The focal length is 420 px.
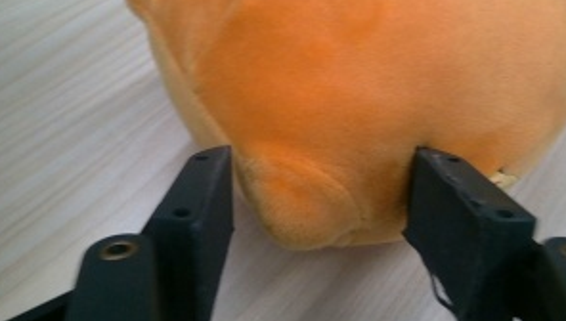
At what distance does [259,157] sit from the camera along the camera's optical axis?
0.094 meters

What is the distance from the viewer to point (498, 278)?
7.3 cm

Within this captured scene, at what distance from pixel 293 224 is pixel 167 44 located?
58mm

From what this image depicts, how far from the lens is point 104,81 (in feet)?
0.661

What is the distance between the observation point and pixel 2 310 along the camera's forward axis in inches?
5.54

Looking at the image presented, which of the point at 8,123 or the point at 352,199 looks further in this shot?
the point at 8,123

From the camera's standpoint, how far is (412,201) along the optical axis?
98 mm

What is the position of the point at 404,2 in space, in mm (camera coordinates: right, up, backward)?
(31, 41, -107)

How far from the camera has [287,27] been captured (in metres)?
0.106

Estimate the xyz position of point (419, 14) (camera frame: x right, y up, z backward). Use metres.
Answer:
(0.036, 0.038, -0.107)

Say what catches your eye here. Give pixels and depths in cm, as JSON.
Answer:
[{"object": "round orange plush toy", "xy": [379, 73], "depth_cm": 10.7}]

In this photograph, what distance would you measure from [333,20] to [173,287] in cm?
7.6

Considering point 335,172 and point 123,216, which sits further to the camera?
point 123,216

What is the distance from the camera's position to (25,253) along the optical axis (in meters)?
0.152

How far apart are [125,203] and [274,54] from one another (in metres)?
0.100

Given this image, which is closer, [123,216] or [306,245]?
[306,245]

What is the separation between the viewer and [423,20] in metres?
0.107

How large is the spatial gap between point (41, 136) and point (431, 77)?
6.45 inches
